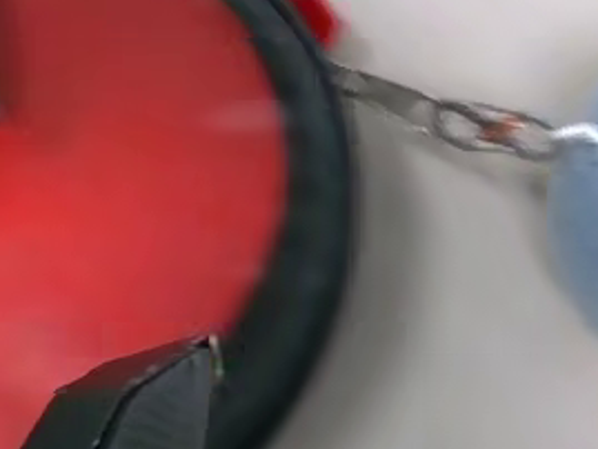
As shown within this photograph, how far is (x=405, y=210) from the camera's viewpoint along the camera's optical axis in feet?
0.735

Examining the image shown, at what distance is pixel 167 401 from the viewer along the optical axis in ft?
0.289

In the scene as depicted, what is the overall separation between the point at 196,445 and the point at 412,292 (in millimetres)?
123

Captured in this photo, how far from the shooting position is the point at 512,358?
0.212 meters

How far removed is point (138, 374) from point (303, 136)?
0.435 feet

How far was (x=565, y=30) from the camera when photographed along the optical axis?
25.6 cm

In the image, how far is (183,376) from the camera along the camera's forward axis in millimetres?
94

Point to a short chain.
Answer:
(445, 121)

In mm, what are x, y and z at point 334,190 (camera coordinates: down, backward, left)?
(-8, -208, -9)

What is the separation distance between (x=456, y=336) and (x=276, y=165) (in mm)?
60

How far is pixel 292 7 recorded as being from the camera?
8.87 inches

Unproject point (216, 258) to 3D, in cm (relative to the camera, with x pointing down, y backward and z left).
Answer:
(0.8, -19.7, 1.8)

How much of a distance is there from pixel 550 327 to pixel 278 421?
0.075m

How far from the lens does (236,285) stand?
0.639ft

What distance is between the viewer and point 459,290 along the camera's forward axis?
0.217 metres
